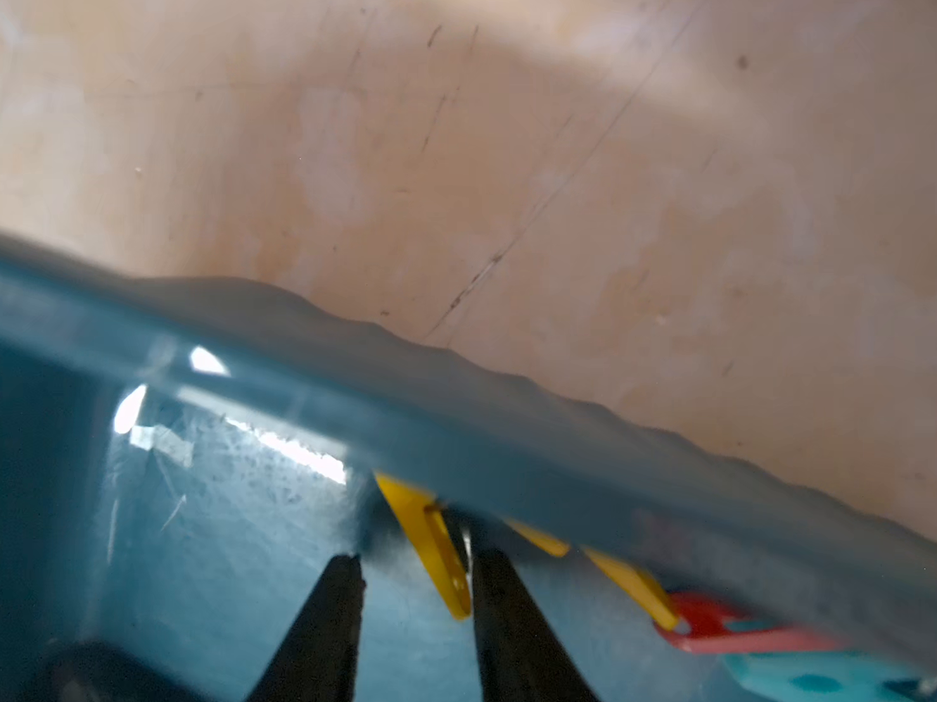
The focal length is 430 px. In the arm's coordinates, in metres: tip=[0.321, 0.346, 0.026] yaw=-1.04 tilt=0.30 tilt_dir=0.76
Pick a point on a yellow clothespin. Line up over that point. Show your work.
Yellow clothespin: at (432, 543)
Where the gripper would land: (415, 561)
Gap right in the picture ≈ 0.004 m
Gap up in the picture ≈ 0.013 m
Picture right, in the arm's axes = (cos(yaw), sin(yaw)) = (cos(-1.04), sin(-1.04)) = (0.506, -0.862)
Picture up, in the arm's axes = (-sin(yaw), cos(yaw)) = (0.862, 0.506)
Move = gap right · picture right + gap up · picture up = 0.004 · (0.506, -0.862) + 0.013 · (0.862, 0.506) = (0.013, 0.003) m
New position = tip + move = (0.321, 0.346) + (0.013, 0.003) = (0.334, 0.349) m
Length of the move = √(0.013² + 0.003²) = 0.013 m
Lined up already (within 0.02 m)? 0.013 < 0.02, so yes
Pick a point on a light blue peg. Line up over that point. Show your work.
Light blue peg: at (814, 682)
Where the gripper would land: (415, 561)
Gap right in the picture ≈ 0.085 m
Gap up in the picture ≈ -0.015 m
Picture right, in the arm's axes = (cos(yaw), sin(yaw)) = (cos(-1.04), sin(-1.04)) = (0.506, -0.862)
Picture up, in the arm's axes = (-sin(yaw), cos(yaw)) = (0.862, 0.506)
Move = gap right · picture right + gap up · picture up = 0.085 · (0.506, -0.862) + (-0.015) · (0.862, 0.506) = (0.030, -0.081) m
New position = tip + move = (0.321, 0.346) + (0.030, -0.081) = (0.351, 0.265) m
Length of the move = √(0.030² + (-0.081)²) = 0.086 m
Lined up already (within 0.02 m)? 0.086 ≥ 0.02, so no
